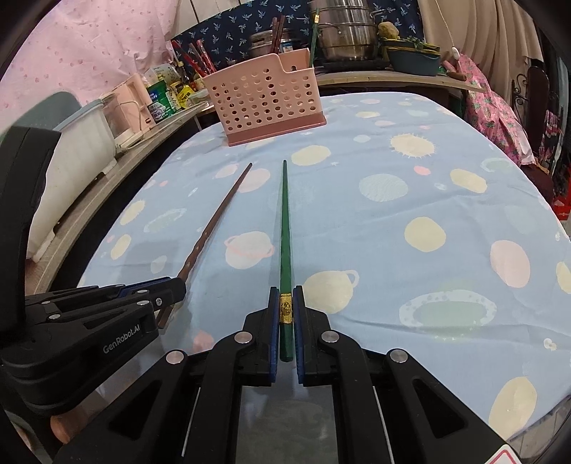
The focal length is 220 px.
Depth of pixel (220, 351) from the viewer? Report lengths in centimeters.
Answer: About 7.0cm from the camera.
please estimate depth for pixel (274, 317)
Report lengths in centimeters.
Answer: Its depth is about 9.5cm.
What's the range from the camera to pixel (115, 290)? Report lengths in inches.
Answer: It's 4.7in away.
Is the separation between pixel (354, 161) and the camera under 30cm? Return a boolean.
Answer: True
